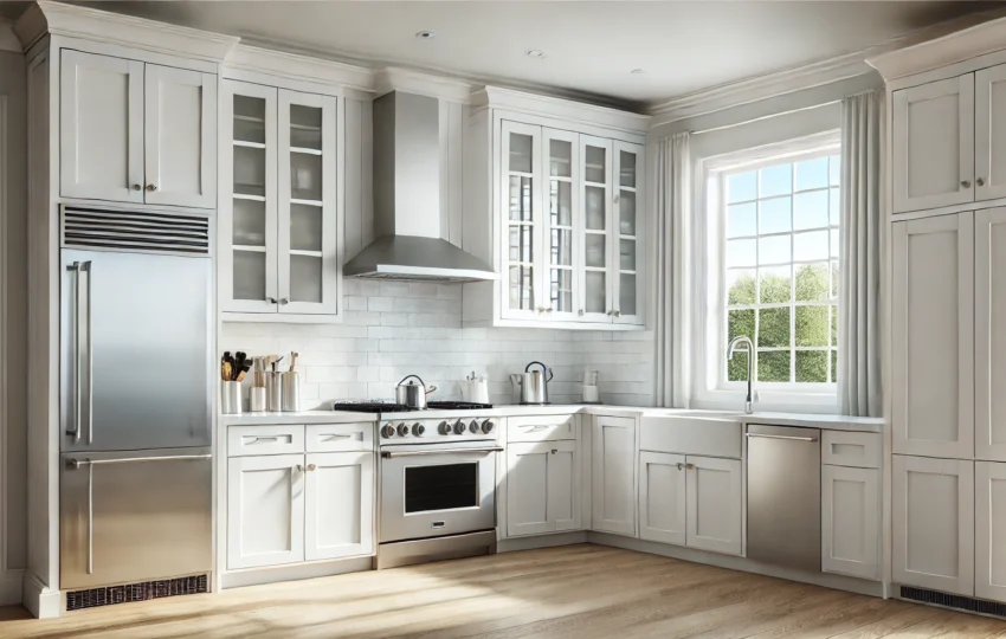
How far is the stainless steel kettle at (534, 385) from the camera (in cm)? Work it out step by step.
Opposite edges: (536, 360), (536, 404)
Physical span: about 29.7 cm
Span in the image = 404 - 360 = 44 px
Focal length: about 980 px
Depth = focal length * physical span / span in the image = 980 * 29.7 / 44 = 661.5 cm
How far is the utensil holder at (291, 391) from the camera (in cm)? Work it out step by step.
Opposite edges: (290, 370), (290, 412)
Physical span: about 24.0 cm
Span in the image = 412 - 370 = 42 px
Depth = focal length * physical span / span in the image = 980 * 24.0 / 42 = 560.0 cm
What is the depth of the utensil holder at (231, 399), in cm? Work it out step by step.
Opposite edges: (231, 380), (232, 414)
Physical span: about 18.6 cm
Span in the image = sqrt((232 - 231)^2 + (414 - 380)^2) = 34 px
Depth = focal length * physical span / span in the image = 980 * 18.6 / 34 = 536.1 cm
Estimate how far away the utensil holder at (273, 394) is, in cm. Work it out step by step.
Opposite edges: (274, 371), (274, 412)
Physical span: about 23.8 cm
Span in the image = 412 - 371 = 41 px
Depth = focal length * physical span / span in the image = 980 * 23.8 / 41 = 568.9 cm
